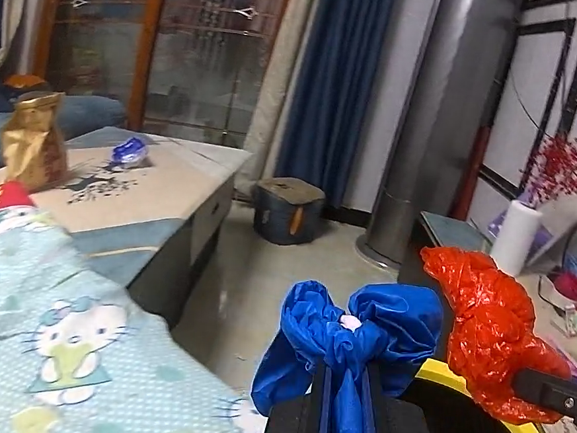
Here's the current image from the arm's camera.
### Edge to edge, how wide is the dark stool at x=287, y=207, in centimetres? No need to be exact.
32 cm

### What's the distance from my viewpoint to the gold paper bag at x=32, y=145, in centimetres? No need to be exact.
73 cm

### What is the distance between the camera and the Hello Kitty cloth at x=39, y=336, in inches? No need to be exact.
10 in

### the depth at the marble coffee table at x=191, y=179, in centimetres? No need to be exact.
113 cm

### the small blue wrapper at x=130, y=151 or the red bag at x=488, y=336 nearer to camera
the red bag

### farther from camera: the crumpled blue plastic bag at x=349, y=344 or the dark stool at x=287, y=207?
the dark stool

